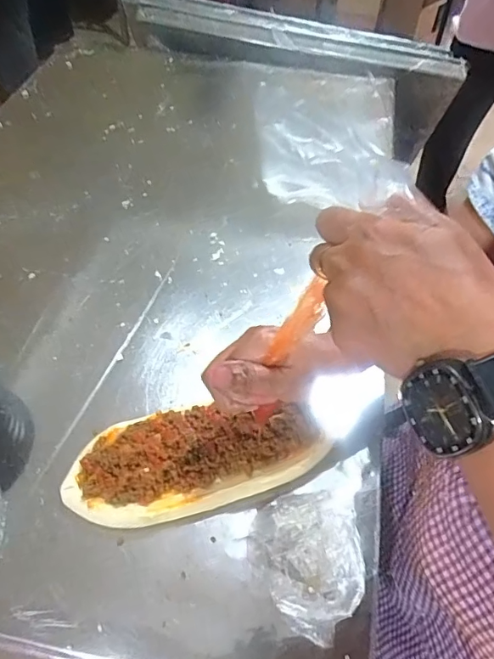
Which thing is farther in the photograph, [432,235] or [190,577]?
[190,577]

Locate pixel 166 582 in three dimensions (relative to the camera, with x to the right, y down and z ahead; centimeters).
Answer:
(-5.9, 18.5, 35.9)

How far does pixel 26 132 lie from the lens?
703mm

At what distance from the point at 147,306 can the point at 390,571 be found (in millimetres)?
348

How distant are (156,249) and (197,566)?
1.157ft

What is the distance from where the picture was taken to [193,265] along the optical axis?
57.4cm

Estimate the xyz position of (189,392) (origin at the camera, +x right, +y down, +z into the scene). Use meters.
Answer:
(-0.054, 0.060, 0.463)

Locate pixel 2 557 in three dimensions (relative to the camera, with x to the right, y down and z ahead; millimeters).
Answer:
(-181, 169, 364)

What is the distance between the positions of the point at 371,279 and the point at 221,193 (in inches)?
17.83

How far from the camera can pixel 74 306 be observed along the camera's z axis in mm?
523

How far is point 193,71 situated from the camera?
845 mm

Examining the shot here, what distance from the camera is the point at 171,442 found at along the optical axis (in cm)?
40.4

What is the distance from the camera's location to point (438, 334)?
0.730 feet

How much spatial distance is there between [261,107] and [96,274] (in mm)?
434

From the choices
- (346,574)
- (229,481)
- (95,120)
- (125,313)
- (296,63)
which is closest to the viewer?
(346,574)

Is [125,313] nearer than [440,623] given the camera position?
No

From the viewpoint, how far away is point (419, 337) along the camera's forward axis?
22.7 centimetres

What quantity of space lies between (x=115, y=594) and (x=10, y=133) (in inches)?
24.97

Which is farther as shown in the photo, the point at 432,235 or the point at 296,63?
the point at 296,63

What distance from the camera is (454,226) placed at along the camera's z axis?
0.797 ft

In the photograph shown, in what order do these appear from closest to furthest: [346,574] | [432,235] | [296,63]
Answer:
[432,235] < [346,574] < [296,63]

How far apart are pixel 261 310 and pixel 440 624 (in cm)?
31.6

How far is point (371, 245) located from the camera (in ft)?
0.811
